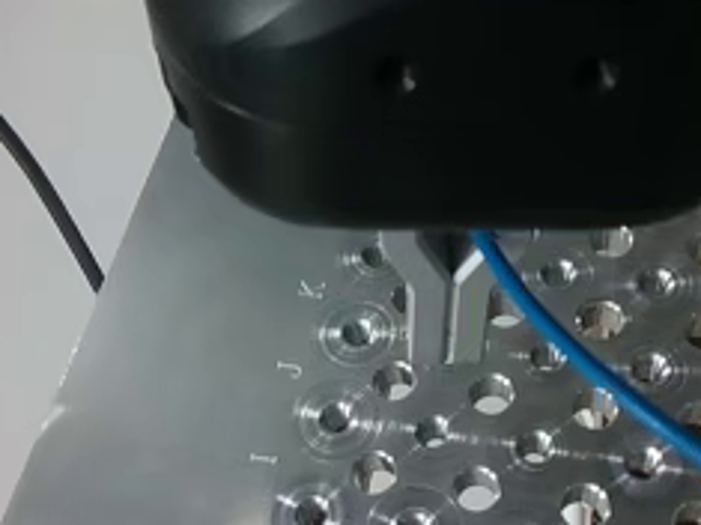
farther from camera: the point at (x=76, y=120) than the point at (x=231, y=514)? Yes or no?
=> yes
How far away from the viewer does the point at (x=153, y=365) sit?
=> Around 19.8 centimetres.
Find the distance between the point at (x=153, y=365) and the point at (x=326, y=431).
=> Roughly 4.2 centimetres.
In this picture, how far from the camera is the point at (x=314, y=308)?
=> Around 20.0 centimetres.
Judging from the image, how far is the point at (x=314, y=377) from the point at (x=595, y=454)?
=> Roughly 5.9 centimetres in a straight line.
